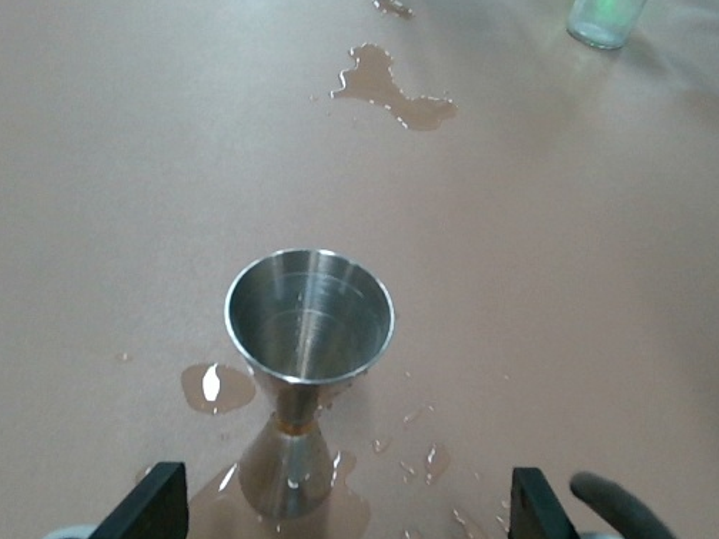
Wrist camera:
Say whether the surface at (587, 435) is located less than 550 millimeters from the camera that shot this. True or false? True.
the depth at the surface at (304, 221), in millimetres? 356
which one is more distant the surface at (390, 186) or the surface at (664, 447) surface at (390, 186)
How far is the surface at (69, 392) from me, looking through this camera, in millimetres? 254
